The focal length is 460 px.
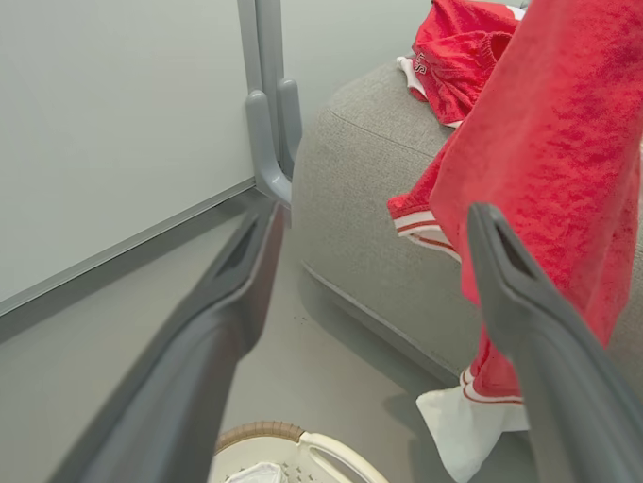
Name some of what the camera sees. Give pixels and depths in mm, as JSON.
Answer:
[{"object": "hanging garment", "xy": [570, 101], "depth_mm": 181}]

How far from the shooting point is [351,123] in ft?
1.613

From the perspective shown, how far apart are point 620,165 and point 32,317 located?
0.782m

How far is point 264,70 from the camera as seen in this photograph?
776 mm

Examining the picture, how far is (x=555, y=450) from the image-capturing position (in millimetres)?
74

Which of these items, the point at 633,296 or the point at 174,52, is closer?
the point at 633,296

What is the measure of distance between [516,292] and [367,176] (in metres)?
0.387

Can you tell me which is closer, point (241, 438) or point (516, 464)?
point (241, 438)

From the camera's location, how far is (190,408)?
73mm

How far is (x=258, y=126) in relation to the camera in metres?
0.802

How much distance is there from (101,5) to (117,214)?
0.289 metres

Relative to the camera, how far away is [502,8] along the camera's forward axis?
47.7cm

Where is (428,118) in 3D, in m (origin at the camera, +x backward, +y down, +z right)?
(-0.456, -0.124, 0.108)

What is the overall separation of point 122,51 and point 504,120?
1.823ft

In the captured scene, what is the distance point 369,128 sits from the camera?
47.8 cm

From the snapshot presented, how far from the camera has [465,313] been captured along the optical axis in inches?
17.42

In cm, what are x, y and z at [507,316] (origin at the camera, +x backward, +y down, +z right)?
(-9.4, 1.6, 3.9)

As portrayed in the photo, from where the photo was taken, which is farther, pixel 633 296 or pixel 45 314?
pixel 45 314
